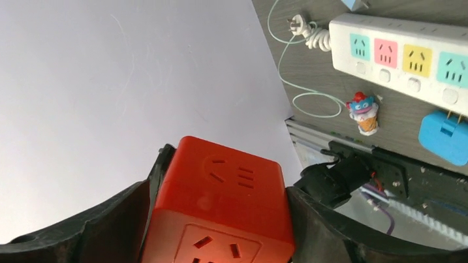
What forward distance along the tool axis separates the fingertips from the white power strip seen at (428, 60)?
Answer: 19.0 centimeters
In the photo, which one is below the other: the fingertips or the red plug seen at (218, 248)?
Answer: The red plug seen at (218, 248)
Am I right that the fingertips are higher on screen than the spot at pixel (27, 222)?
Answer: Yes
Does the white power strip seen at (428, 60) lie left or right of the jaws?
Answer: Right
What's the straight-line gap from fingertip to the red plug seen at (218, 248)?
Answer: 4.1 centimeters
